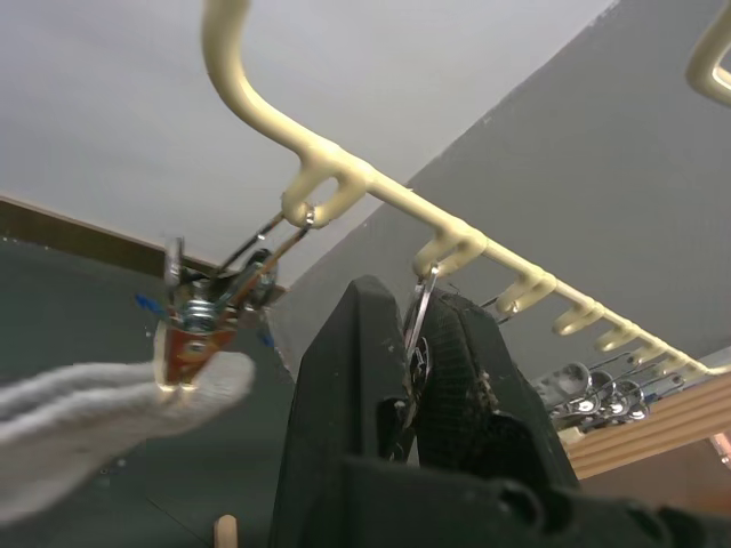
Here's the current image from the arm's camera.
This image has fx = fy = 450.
depth to the spot at (588,199): 644 millimeters
distance from the spot at (588,199) to the spot at (528,179): 102 millimeters
the spot at (435,399) ↔ the spot at (302,409) distance: 22 millimeters
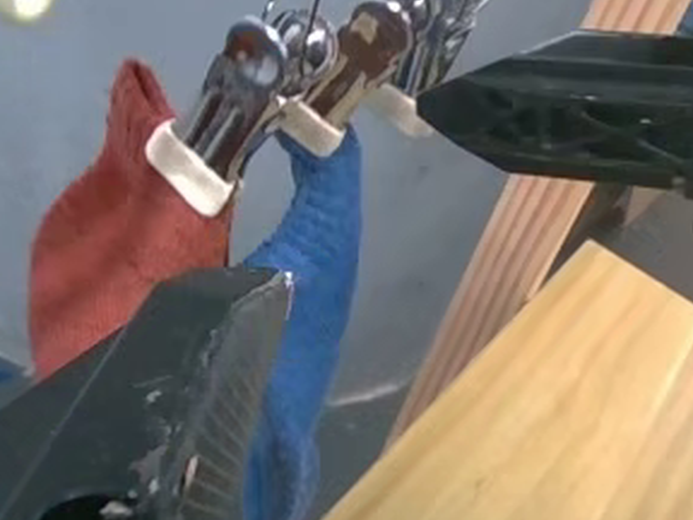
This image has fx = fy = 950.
depth to the spot at (32,473): 64 millimeters
distance from the spot at (116,408) to the spot at (152,480): 8 millimeters
the spot at (196,321) ↔ the spot at (32,473) distance: 19 millimeters
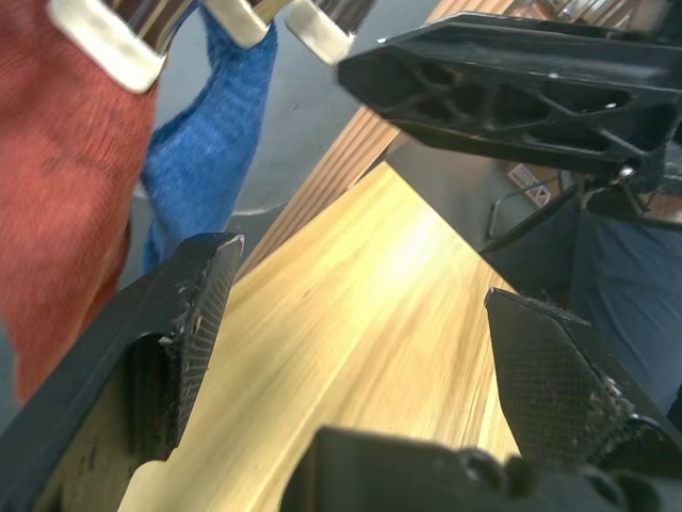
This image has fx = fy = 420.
depth to the spot at (346,344): 325 millimeters
distance from the spot at (374,355) to the spot at (220,409): 124 millimeters
the spot at (216,429) ↔ the spot at (490,424) distance: 209 millimeters
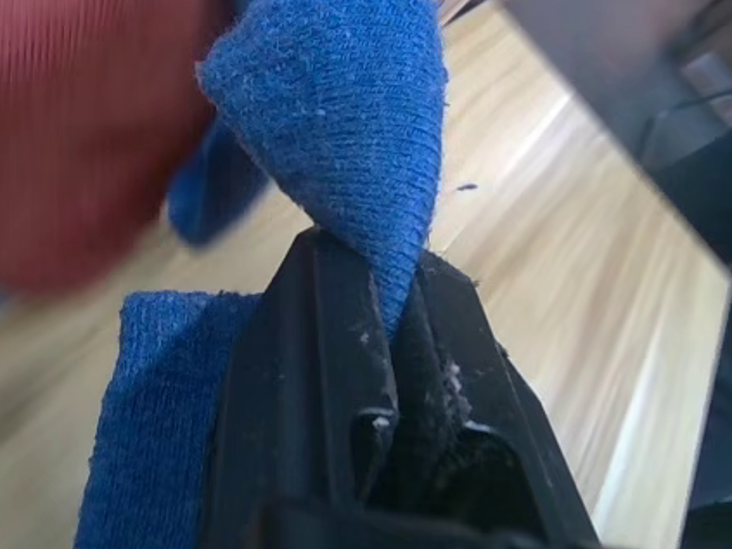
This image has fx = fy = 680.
depth to the spot at (251,151): 92 millimeters
distance from the spot at (293,85) to the spot at (251,151): 14 millimeters
the spot at (404,45) ↔ the spot at (500,71) distance: 391 millimeters
